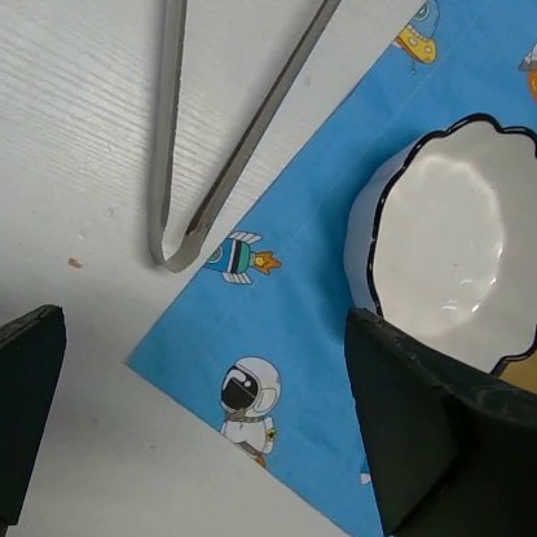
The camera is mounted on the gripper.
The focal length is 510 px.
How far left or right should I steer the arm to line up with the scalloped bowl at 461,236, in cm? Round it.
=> Maybe 15 cm to the right.
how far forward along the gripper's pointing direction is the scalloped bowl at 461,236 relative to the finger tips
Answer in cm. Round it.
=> The scalloped bowl at 461,236: 12 cm.
